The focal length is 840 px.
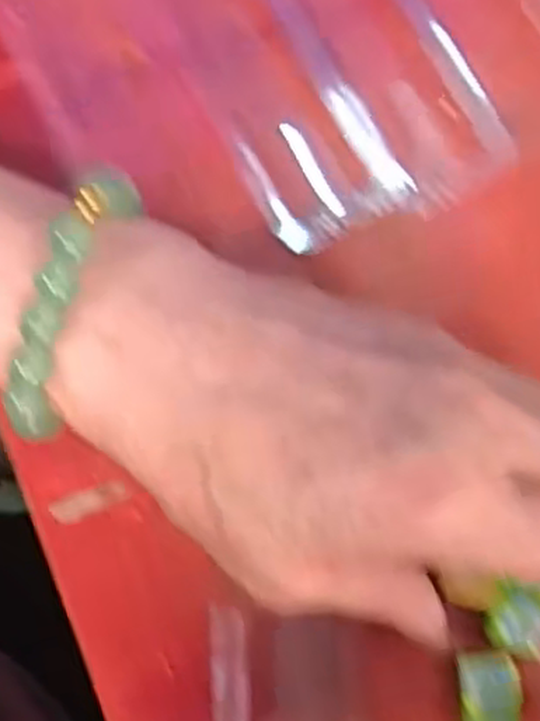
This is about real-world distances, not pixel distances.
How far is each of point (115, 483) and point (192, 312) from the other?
3.50 inches

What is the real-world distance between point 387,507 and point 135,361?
0.064 meters

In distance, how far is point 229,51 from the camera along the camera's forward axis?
307mm

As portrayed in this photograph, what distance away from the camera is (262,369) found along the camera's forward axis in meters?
0.187

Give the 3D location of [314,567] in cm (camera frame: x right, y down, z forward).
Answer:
(1.1, 5.1, 20.0)

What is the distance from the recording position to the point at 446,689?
249 mm

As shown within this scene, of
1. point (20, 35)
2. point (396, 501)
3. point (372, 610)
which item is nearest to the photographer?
point (396, 501)

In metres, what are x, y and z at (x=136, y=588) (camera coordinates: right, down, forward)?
(-0.041, 0.071, 0.252)

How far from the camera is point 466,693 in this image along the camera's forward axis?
0.245m

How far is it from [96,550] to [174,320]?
9.9 centimetres

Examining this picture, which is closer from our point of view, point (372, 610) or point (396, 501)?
point (396, 501)

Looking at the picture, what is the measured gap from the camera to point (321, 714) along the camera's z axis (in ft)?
0.815

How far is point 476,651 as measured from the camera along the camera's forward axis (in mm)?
248

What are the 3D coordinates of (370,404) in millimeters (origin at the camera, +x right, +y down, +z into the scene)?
(22, 10, 188)

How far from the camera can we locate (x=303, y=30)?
12.36 inches

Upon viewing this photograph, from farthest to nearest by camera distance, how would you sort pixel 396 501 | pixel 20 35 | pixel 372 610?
pixel 20 35 → pixel 372 610 → pixel 396 501

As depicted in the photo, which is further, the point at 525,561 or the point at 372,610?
the point at 372,610

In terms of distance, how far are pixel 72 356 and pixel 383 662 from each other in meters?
0.142

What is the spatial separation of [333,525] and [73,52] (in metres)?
0.194

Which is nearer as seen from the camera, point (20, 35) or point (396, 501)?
point (396, 501)

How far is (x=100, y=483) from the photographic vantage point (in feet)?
0.842

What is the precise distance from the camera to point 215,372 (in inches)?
7.31
